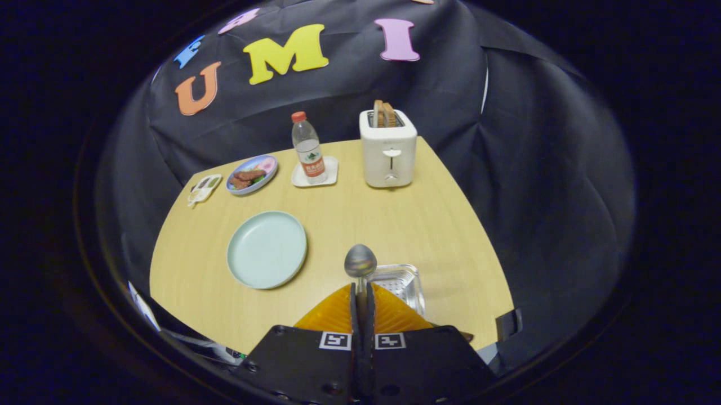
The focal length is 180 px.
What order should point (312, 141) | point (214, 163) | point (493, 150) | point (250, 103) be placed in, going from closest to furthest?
point (312, 141) → point (250, 103) → point (493, 150) → point (214, 163)

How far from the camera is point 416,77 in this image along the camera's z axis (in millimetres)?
531

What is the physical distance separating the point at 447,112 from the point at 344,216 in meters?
0.706

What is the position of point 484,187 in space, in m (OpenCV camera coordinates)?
(0.604, -0.116, 0.779)

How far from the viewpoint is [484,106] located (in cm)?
57.6

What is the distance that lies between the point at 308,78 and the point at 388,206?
2.135 feet

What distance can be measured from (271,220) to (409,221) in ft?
1.078

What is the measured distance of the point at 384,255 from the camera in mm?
343

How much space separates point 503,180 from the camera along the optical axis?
24.72 inches

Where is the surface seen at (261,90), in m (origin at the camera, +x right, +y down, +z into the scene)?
(-0.437, -0.559, 0.501)

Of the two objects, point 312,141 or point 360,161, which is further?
point 360,161

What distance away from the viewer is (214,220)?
16.72 inches

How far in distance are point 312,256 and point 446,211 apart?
325 millimetres

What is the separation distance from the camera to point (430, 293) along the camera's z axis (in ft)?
0.908

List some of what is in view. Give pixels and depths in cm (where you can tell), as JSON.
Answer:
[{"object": "spoon", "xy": [360, 262]}, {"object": "empty plate", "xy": [266, 249], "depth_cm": 35.5}, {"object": "wire cutlery holder", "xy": [403, 281]}]

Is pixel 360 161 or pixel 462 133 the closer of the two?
pixel 360 161

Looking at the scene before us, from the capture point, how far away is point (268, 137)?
0.691m

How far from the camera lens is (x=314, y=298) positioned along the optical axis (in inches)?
11.04
